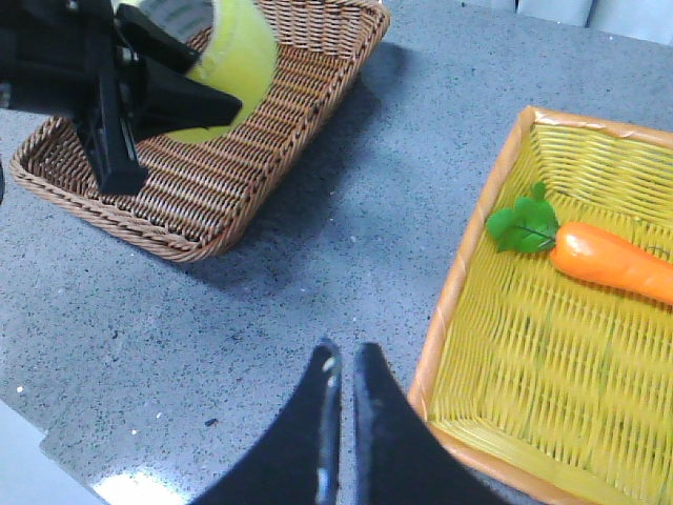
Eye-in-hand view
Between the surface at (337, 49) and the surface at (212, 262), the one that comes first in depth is the surface at (212, 262).
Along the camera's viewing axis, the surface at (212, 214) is 476 mm out.
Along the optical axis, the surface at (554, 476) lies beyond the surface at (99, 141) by 41 mm.
